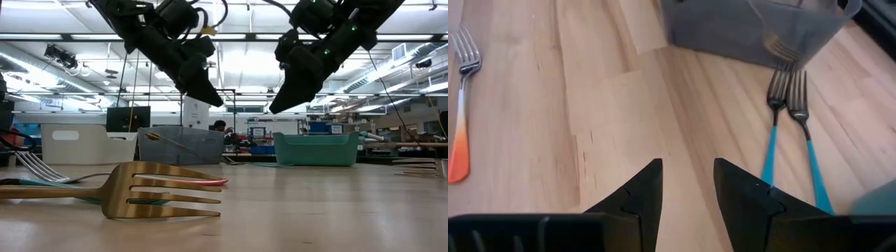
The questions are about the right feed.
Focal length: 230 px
[request] Along the gripper's pointing direction, how far is the fingertip plane from the orange-handled fork at x=462, y=105, in cm? Roughly is fine.
[reply] 15 cm.
[request] Does the orange-handled fork at x=462, y=105 appear on the right-hand side relative to the gripper? (Y/N)
[reply] N.
